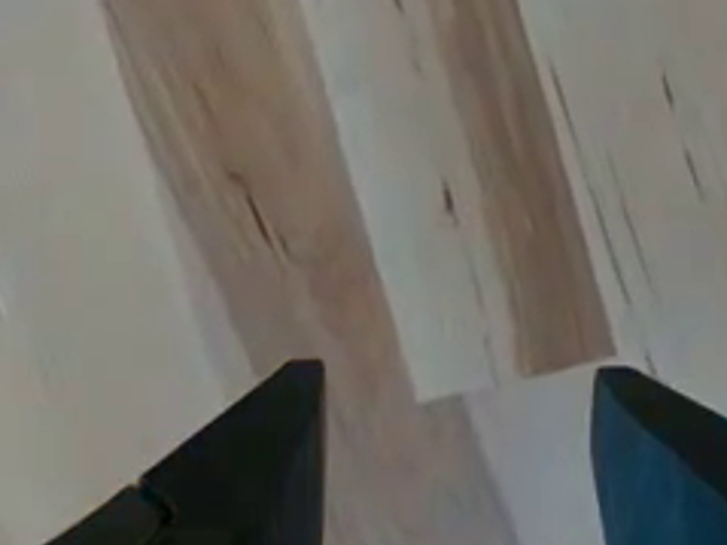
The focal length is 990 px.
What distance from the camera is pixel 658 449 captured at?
0.280 feet

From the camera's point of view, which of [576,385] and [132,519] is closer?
[132,519]

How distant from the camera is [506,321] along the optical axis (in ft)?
0.69

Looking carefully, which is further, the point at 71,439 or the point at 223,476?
the point at 71,439

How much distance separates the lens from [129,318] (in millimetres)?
230

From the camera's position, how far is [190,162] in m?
0.22

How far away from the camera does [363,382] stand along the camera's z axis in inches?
8.64

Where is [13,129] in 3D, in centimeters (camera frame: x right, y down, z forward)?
(-8.2, -3.3, 23.0)

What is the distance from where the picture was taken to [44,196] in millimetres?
231

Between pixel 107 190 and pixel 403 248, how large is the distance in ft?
0.23

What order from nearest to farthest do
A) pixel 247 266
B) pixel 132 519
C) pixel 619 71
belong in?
pixel 132 519, pixel 619 71, pixel 247 266

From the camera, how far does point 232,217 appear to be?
22.1cm

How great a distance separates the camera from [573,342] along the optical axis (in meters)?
0.21

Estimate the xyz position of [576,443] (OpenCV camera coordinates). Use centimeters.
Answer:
(4.6, 3.6, 21.1)

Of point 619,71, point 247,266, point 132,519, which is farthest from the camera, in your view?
point 247,266

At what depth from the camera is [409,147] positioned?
0.690 ft

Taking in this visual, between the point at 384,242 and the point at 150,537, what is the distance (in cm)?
14.9

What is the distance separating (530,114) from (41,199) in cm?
11.5

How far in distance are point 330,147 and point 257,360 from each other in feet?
0.17

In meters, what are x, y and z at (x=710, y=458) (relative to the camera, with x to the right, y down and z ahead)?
(0.029, 0.015, 0.081)

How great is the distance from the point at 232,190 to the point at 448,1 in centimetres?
6.3

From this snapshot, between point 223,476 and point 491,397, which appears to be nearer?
point 223,476
